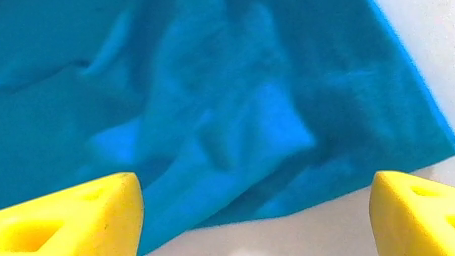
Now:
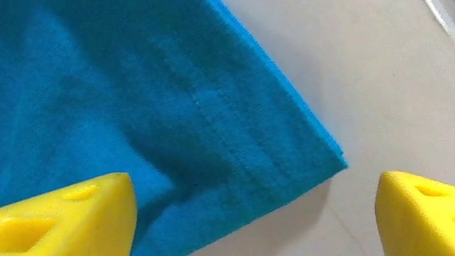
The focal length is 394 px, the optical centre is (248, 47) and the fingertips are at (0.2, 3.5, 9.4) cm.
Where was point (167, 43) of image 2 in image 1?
[337, 33]
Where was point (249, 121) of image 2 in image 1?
[383, 99]
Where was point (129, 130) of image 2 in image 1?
[297, 94]
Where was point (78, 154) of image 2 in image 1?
[258, 106]
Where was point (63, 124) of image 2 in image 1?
[254, 82]
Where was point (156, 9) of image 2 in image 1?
[334, 8]
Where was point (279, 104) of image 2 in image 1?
[409, 91]
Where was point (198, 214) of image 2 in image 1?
[333, 168]
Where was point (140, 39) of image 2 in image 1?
[319, 28]
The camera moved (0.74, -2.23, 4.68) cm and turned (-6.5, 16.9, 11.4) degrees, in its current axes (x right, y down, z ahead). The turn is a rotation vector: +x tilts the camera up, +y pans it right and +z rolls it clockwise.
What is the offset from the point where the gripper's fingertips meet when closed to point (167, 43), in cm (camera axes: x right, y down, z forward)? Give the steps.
Match in image 1: (337, 33)
Lens distortion: small
With the camera's turn undone = (337, 33) rotated by (6.5, -16.9, -11.4) degrees = (211, -17)
Shift in y = -17 − 43 = -60 px
Pixels from centre = -17 − 47 = -64 px
Depth = (focal length × move down − pixels from centre × move ahead) ÷ shift = (394 × (-2.23) − (-64) × 4.68) ÷ (-60) = (-878.62 − (-299.52)) ÷ (-60) = -579.1 ÷ (-60) = 9.7 cm
Right of the camera = (x − centre x) × depth ÷ focal length = (167 − 248) × 9.7 ÷ 394 = -2.0 cm
Down from the camera = (y − centre y) × depth ÷ focal length = (43 − 47) × 9.7 ÷ 394 = -0.1 cm
From the fingertips = (right, down, depth) − fingertips = (-2.0, -0.1, 9.7) − (0.2, 3.5, 9.4) = (-2.2, -3.6, 0.3) cm
Would the fingertips close on that exact spot? no
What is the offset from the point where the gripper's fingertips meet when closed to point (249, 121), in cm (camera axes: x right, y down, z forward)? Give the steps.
Match in image 1: (383, 99)
Lens distortion: small
With the camera's turn undone = (383, 99) rotated by (6.5, -16.9, -11.4) degrees = (265, 38)
Shift in y = 38 − 121 = -83 px
Pixels from centre = 38 − 47 = -9 px
Depth = (focal length × move down − pixels from centre × move ahead) ÷ shift = (394 × (-2.23) − (-9) × 4.68) ÷ (-83) = (-878.62 − (-42.12)) ÷ (-83) = -836.5 ÷ (-83) = 10.1 cm
Right of the camera = (x − centre x) × depth ÷ focal length = (249 − 248) × 10.1 ÷ 394 = 0.0 cm
Down from the camera = (y − centre y) × depth ÷ focal length = (121 − 47) × 10.1 ÷ 394 = 1.9 cm
From the fingertips = (right, down, depth) − fingertips = (0.0, 1.9, 10.1) − (0.2, 3.5, 9.4) = (-0.2, -1.6, 0.7) cm
Would the fingertips close on that exact spot? maybe
